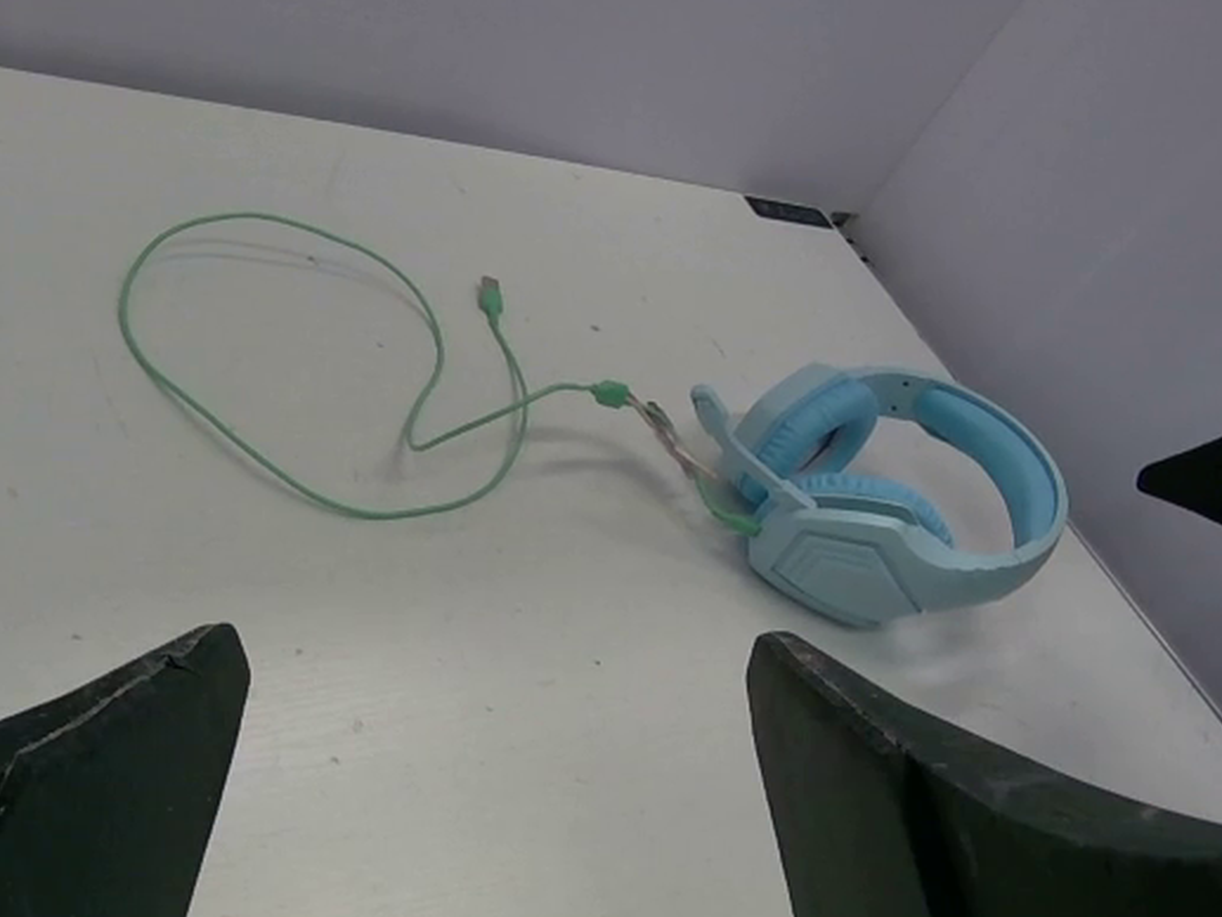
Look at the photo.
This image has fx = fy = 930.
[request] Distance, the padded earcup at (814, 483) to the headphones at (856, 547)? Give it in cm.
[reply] 4.8 cm.
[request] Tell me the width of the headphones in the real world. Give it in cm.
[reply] 19.2 cm.
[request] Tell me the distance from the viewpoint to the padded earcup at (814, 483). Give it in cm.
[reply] 55.7 cm.
